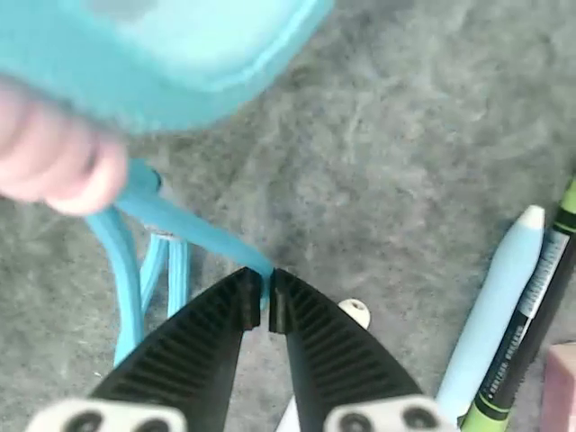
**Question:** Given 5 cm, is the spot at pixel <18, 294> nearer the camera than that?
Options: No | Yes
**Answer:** No

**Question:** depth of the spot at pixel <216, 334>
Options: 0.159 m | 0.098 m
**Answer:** 0.098 m

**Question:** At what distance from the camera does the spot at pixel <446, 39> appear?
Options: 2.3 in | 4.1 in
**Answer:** 4.1 in

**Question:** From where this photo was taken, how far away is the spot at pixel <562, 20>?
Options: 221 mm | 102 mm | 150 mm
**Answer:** 102 mm

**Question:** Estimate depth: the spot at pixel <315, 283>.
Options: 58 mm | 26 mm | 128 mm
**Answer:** 128 mm

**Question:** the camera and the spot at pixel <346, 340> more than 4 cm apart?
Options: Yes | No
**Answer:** Yes

